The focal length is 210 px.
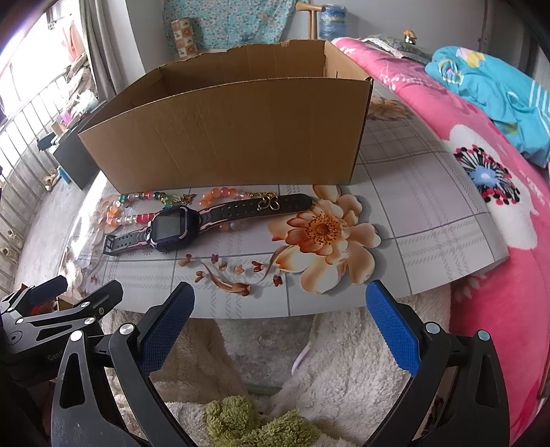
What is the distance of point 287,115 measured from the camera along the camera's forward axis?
14.2cm

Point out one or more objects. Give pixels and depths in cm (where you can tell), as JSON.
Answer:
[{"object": "pink floral blanket", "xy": [481, 144]}, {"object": "gold butterfly charm", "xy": [270, 203], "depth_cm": 19.1}]

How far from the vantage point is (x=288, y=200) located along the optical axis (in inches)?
7.65

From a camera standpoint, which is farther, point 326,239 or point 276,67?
point 276,67

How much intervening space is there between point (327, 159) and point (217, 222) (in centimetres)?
11.3

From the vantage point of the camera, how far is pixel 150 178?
0.21 metres

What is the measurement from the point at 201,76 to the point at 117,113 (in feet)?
0.54

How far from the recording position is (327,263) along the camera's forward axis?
16.5 centimetres

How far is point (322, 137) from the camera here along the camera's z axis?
15.7 centimetres

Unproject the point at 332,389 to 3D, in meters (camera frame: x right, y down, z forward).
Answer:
(0.053, 0.164, 0.162)

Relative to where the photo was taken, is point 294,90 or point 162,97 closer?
point 294,90

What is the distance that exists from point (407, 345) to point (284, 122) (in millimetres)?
158

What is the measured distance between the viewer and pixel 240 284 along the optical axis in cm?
16.0

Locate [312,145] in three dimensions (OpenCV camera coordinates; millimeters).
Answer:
(27, -68, 166)

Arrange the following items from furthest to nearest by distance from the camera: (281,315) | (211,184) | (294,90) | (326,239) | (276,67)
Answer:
(276,67)
(211,184)
(326,239)
(281,315)
(294,90)

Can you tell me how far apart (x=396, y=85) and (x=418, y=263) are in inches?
16.46

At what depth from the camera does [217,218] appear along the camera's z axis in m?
0.18

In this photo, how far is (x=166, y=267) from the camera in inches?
6.79
